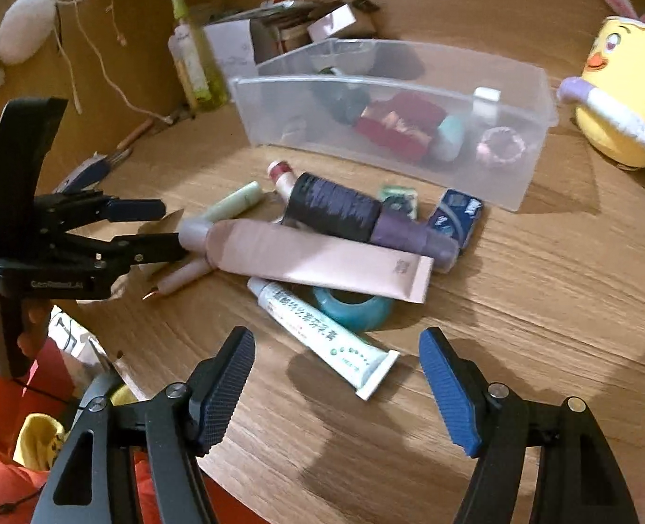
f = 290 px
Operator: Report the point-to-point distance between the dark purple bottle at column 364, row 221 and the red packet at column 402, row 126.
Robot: ~8.5 centimetres
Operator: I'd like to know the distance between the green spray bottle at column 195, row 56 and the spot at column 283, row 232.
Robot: ~38.7 centimetres
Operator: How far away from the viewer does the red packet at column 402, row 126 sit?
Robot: ~17.3 centimetres
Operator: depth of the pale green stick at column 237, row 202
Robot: ~20.2 centimetres
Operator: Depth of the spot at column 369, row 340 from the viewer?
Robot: ~13.4 centimetres
